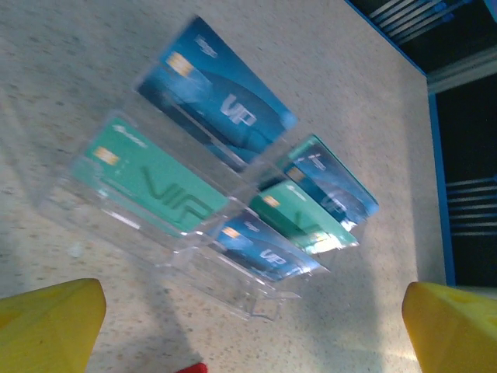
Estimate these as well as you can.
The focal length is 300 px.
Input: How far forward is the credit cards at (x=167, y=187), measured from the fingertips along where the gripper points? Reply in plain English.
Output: Moving straight along its axis, the tool tip reaches the level of the credit cards at (x=167, y=187) after 102 millimetres.
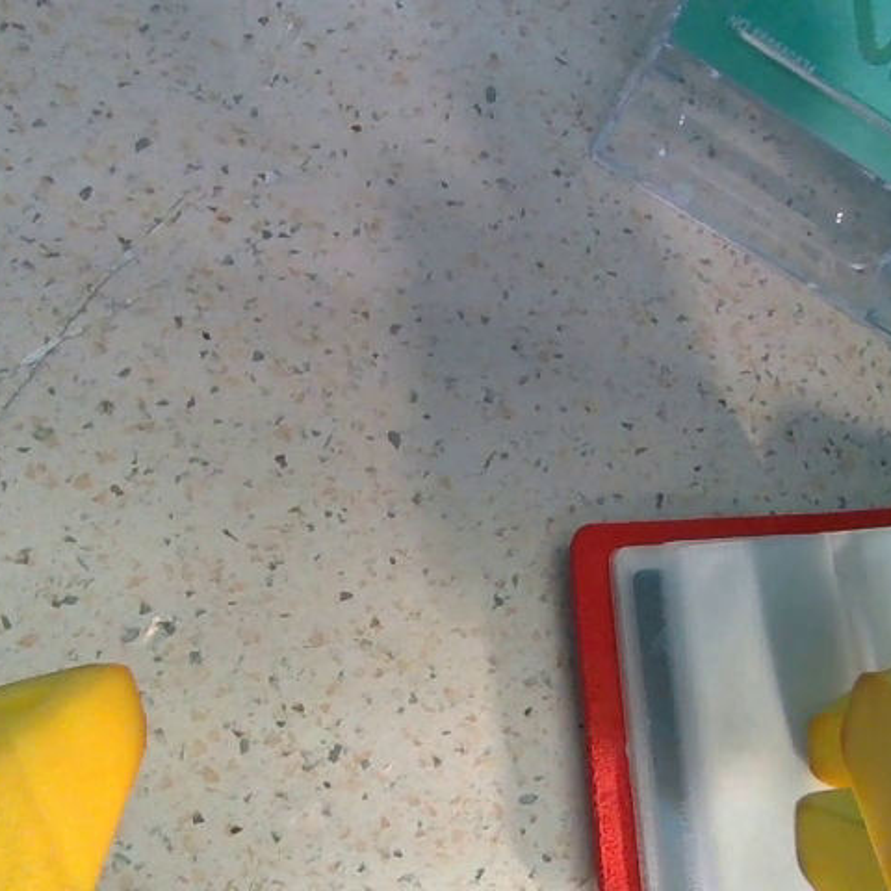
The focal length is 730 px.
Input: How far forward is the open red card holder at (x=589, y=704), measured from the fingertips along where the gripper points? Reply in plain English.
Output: Moving straight along its axis, the tool tip reaches the level of the open red card holder at (x=589, y=704) after 58 millimetres.
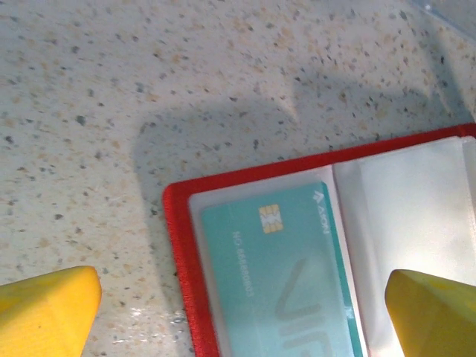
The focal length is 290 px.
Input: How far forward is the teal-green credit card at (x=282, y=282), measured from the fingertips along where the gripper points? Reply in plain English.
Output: Moving straight along its axis, the tool tip reaches the level of the teal-green credit card at (x=282, y=282) after 19 millimetres.
